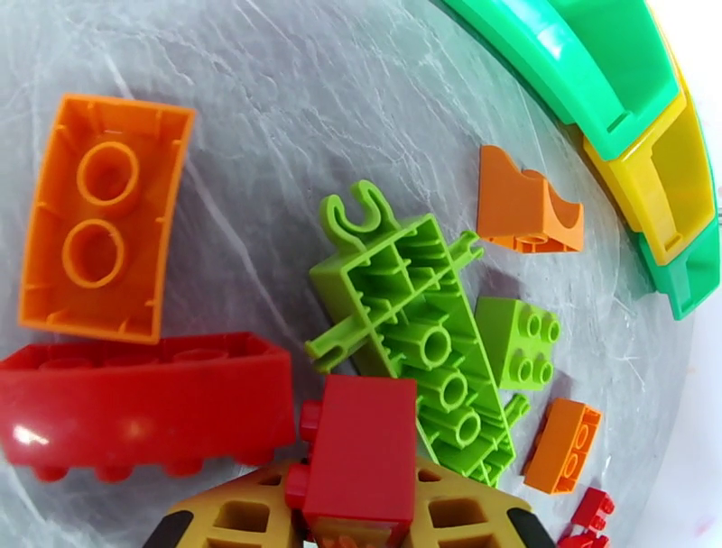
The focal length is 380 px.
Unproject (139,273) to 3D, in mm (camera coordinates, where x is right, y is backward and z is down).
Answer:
(-43, -69, -3)

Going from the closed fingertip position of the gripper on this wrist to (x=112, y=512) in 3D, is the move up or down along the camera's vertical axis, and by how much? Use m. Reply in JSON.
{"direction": "down", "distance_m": 0.017}

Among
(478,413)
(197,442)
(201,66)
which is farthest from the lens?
(478,413)

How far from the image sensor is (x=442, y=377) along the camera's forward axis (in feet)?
0.33

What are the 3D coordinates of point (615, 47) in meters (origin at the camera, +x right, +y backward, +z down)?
(0.163, -0.146, -0.147)

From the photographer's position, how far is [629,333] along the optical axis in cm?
23.5

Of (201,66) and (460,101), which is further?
(460,101)

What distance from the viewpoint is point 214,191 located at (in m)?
0.09

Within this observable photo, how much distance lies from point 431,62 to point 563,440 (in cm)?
18.1

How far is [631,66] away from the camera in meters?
0.13

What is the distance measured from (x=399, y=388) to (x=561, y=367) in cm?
14.5

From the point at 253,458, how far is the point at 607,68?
249mm

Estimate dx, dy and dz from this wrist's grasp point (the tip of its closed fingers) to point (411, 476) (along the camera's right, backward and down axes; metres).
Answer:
(0.009, 0.030, -0.014)

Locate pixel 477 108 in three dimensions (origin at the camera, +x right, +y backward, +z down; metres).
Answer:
(0.053, -0.138, -0.074)

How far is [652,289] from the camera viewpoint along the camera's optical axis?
0.27m

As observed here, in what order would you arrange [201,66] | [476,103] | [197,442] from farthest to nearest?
[476,103], [201,66], [197,442]

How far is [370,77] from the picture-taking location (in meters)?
0.11

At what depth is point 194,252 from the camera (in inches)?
3.51

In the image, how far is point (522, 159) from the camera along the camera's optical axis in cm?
15.3

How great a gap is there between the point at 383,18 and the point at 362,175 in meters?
0.07

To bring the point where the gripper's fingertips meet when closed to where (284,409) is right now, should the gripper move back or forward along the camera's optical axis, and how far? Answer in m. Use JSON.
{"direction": "back", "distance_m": 0.021}

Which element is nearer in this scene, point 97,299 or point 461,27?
point 97,299

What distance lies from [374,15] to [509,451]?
0.555 ft

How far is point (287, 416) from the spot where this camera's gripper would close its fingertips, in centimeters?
3.4

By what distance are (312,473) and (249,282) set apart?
5.3 cm

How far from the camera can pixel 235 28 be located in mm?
90

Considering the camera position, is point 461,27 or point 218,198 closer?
point 218,198
